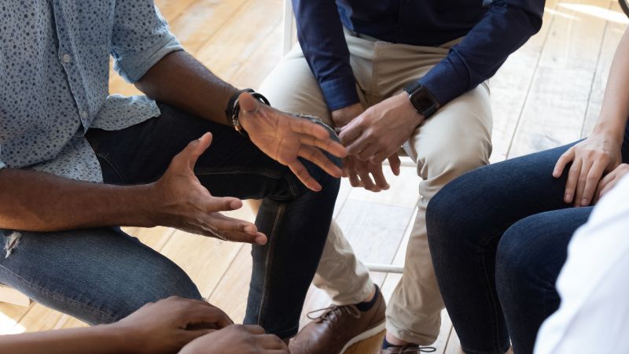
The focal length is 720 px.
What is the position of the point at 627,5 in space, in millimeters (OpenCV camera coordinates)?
(669, -367, 1543)

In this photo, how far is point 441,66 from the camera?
1.45 metres

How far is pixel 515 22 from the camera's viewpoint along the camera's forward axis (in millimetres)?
1483

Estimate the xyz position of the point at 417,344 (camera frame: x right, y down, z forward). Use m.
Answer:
(0.22, 0.36, 1.54)

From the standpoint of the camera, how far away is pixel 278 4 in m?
3.30

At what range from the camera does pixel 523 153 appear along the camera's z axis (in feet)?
7.53

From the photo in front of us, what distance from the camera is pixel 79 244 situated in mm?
1146

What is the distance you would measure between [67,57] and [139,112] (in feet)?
0.60

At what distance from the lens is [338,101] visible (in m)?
1.48

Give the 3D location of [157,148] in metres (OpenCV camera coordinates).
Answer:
(-0.29, -0.05, 1.34)

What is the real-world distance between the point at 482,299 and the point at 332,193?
0.34 meters

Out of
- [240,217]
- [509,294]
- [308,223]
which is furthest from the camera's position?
[240,217]

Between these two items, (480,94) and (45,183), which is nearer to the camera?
(45,183)

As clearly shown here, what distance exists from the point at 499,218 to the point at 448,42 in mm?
513

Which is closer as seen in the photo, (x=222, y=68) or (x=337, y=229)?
(x=337, y=229)

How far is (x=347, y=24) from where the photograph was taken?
160 centimetres

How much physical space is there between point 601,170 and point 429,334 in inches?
20.4

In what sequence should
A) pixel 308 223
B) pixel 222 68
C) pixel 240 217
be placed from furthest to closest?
pixel 222 68 > pixel 240 217 > pixel 308 223

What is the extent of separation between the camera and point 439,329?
1.58 meters

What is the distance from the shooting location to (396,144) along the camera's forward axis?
55.6 inches

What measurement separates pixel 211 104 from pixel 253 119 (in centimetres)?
10

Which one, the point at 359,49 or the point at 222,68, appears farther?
the point at 222,68

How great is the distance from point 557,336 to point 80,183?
0.91 metres
